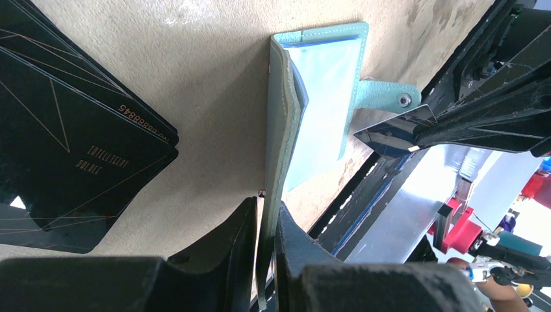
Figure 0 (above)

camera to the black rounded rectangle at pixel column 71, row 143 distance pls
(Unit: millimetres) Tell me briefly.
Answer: Close to 92mm.
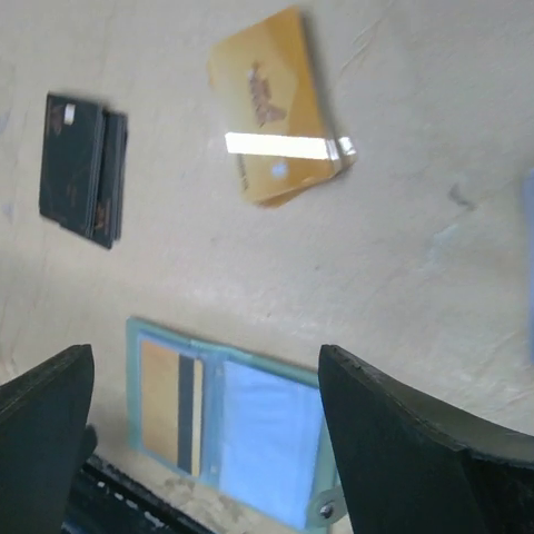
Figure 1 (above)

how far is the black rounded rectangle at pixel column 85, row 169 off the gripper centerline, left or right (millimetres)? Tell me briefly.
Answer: Close to 84mm to the left.
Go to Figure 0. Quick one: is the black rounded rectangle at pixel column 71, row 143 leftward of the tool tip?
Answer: Yes.
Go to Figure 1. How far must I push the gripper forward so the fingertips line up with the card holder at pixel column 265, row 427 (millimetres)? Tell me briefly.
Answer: Around 48mm forward.
